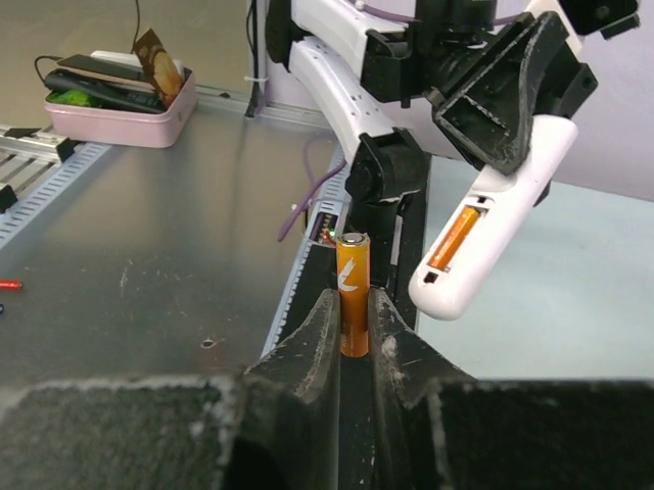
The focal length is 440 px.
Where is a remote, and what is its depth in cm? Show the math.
Position in the image: (62, 81)
Endpoints: (45, 78), (166, 111)
Size in pixels = √((166 - 45)² + (111 - 78)²) = 125 px
Real size ≈ 18.5 cm
Depth = focal length × real size / size in pixels = 440 × 18.5 / 125 = 65.1 cm
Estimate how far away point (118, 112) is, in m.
0.65
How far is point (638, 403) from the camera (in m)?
0.03
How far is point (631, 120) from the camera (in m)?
0.77
